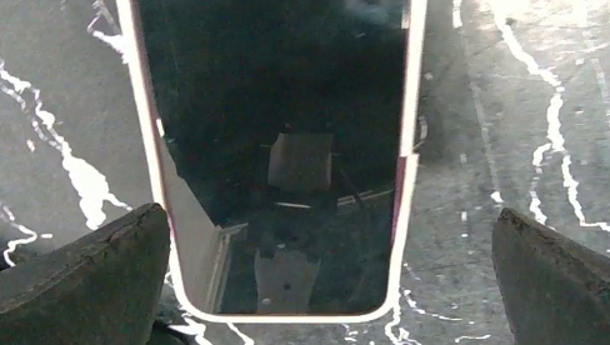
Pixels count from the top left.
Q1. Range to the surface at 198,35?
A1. Roughly 0.138 metres.

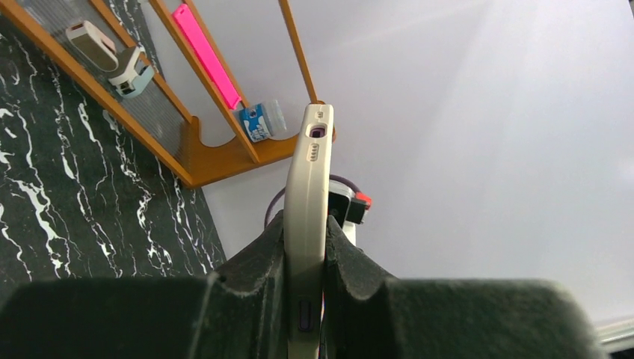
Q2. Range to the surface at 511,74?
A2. Roughly 0.678 metres.

